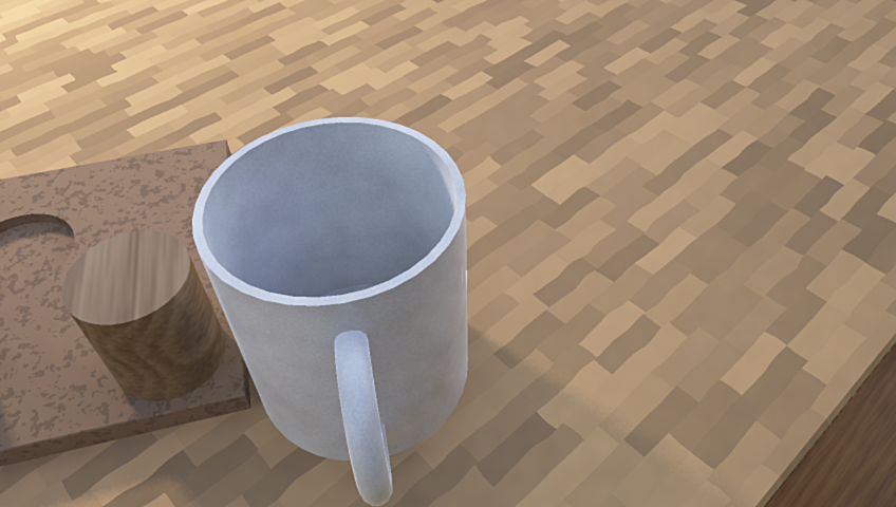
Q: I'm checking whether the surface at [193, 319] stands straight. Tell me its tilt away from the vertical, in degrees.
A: 0°
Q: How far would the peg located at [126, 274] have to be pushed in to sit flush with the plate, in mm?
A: 49 millimetres
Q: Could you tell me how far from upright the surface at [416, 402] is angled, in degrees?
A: 0°
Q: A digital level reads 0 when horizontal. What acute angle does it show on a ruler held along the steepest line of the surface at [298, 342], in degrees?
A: 90°
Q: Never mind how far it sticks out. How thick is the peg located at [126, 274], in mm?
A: 44 millimetres
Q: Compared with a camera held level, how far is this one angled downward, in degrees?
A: 48°
